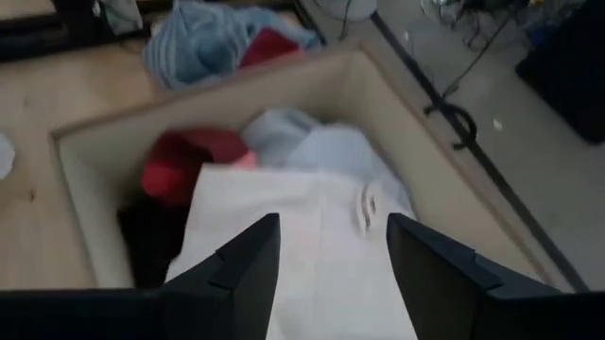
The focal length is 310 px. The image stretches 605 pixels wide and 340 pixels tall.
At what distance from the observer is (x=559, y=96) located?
1.72 m

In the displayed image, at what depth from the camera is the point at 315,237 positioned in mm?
256

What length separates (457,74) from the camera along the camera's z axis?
1752 mm

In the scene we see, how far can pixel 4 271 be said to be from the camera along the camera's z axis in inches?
14.04

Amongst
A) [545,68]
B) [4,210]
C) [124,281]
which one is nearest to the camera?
[124,281]

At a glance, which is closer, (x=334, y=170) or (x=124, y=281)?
(x=124, y=281)

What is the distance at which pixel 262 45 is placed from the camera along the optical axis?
0.38m

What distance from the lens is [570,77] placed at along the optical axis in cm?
164.0

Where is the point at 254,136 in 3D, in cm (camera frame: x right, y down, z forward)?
(-5.3, -3.6, 32.2)

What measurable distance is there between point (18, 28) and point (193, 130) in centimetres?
43.5

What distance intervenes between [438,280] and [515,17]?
2.66 m

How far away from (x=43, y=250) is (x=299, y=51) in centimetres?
40.2

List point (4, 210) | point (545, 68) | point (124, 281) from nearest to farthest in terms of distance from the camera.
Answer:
point (124, 281) → point (4, 210) → point (545, 68)

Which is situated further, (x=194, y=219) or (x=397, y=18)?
(x=397, y=18)

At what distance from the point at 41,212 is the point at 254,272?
0.46m

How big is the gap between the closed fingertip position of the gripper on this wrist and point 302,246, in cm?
14.8

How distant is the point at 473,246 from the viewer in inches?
10.94

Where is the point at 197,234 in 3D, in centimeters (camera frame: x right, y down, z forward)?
(-8.8, 5.2, 25.0)

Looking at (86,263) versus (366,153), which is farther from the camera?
(366,153)

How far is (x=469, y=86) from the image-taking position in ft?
5.66

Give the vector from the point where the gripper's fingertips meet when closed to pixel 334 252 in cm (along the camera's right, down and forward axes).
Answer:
(1.4, 5.0, 15.0)

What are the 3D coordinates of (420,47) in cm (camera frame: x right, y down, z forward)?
(67.7, -72.9, 180.1)

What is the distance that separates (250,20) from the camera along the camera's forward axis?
44.0 cm

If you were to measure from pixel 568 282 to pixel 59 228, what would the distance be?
1740mm

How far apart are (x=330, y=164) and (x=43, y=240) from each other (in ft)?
1.22

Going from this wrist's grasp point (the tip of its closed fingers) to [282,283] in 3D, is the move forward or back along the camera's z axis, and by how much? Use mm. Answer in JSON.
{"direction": "forward", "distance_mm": 131}

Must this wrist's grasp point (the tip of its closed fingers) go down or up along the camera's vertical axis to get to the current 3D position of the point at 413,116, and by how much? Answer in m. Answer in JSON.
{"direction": "up", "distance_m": 0.070}
